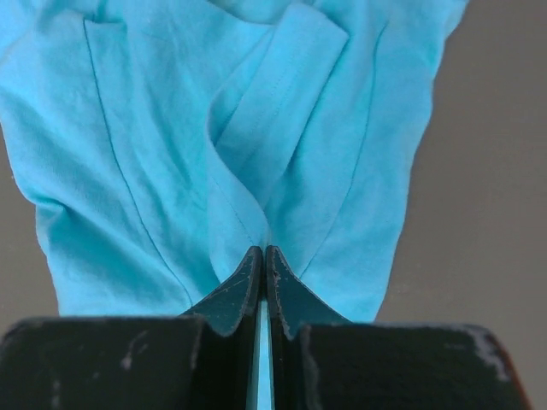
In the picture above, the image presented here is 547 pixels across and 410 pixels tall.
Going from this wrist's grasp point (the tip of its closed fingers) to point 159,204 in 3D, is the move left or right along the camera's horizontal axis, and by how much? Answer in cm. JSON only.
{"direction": "left", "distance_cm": 6.0}

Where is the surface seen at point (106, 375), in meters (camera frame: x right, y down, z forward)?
(-0.016, 0.016, 0.031)

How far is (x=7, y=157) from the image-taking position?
0.20 meters

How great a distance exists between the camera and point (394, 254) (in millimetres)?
194

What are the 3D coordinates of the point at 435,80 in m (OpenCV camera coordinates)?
(0.090, -0.070, 0.184)

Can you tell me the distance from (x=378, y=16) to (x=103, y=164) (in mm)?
162

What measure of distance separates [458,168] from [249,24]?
0.462ft

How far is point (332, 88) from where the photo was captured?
0.553ft

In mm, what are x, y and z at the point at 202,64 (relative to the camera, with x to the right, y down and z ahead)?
(-37, -76, 175)

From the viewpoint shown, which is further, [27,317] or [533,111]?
[27,317]

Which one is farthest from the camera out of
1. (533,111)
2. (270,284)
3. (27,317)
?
(27,317)

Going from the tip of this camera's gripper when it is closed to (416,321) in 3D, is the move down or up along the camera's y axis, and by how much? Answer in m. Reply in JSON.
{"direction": "down", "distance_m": 0.050}

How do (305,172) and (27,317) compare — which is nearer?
(305,172)

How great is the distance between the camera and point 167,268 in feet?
0.61

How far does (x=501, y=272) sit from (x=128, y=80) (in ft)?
0.79

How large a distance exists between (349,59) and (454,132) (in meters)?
0.08

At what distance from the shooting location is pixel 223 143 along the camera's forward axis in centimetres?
18.0

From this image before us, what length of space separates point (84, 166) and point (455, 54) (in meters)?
0.21

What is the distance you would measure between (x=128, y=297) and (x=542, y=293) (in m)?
0.24

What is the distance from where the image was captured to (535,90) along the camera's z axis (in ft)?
0.60

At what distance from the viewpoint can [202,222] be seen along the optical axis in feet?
0.62

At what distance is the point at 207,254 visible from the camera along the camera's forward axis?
189 millimetres

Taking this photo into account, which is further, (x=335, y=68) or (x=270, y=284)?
(x=335, y=68)

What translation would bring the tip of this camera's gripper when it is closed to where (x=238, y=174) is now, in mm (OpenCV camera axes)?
(-15, -38, 33)

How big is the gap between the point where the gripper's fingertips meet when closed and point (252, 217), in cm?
2.6

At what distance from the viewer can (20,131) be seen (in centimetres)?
18.0

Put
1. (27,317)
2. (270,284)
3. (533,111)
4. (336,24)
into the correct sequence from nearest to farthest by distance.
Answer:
(270,284) → (336,24) → (533,111) → (27,317)
